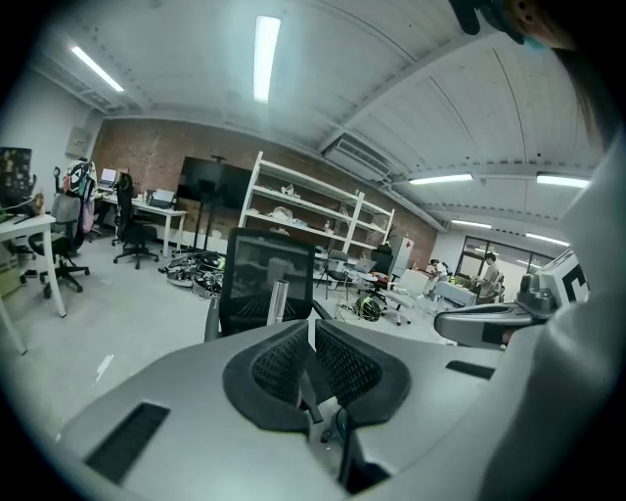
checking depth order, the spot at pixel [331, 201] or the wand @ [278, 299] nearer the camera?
the wand @ [278, 299]
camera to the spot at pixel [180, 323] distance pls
1.0m
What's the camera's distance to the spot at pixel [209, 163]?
2.1m
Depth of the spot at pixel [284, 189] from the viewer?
2.7m
